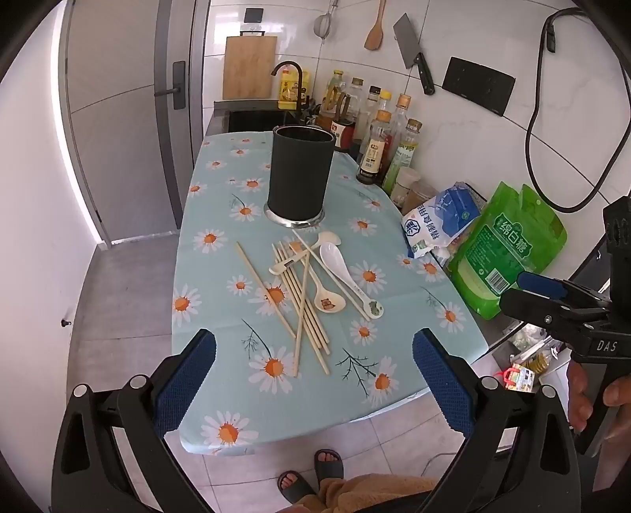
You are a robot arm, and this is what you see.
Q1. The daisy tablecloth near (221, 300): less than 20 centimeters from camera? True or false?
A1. false

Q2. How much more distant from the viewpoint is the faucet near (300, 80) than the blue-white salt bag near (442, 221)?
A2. 49.3 centimeters

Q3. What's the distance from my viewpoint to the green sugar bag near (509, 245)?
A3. 31.0 centimeters

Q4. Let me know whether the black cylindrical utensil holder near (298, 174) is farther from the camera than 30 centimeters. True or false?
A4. true

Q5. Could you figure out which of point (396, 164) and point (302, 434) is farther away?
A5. point (396, 164)

